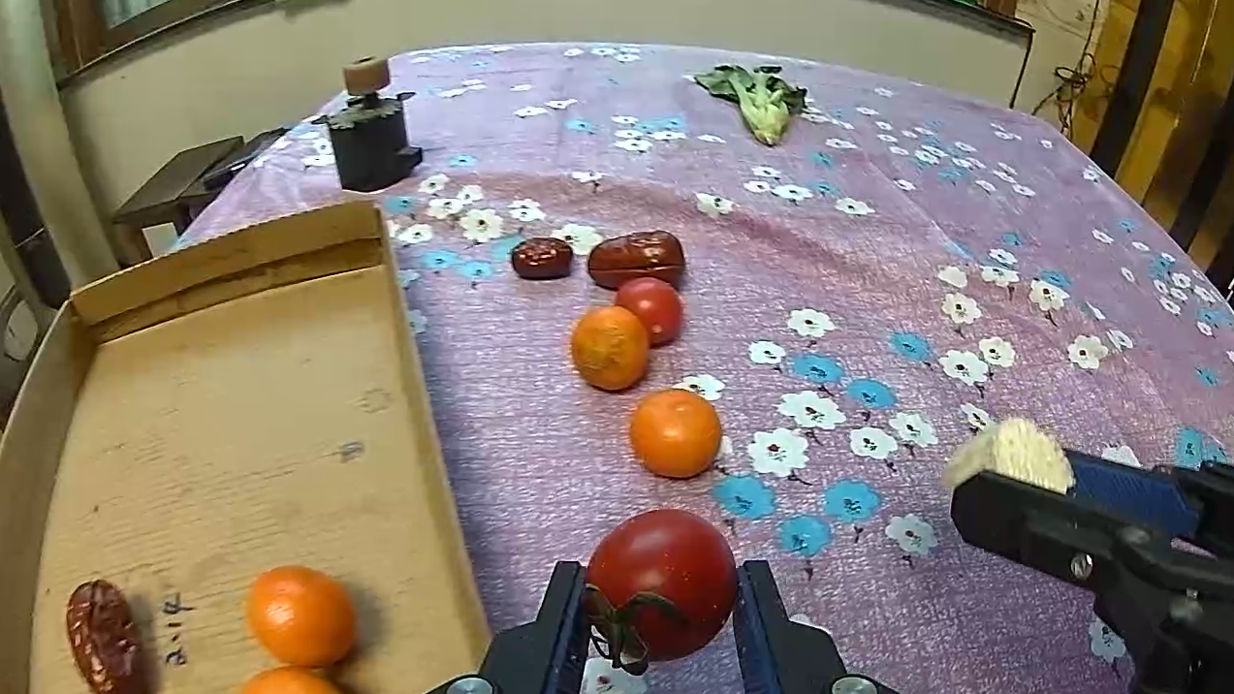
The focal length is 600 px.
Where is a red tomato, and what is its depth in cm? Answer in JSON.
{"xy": [653, 302], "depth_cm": 25.2}
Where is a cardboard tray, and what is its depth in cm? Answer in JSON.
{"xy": [223, 412], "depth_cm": 21.2}
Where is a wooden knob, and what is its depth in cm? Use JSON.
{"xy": [363, 75], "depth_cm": 31.6}
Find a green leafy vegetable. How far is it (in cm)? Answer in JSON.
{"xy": [767, 101], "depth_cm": 45.2}
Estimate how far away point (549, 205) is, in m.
0.335
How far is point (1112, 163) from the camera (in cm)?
109.4
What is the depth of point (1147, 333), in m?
0.319
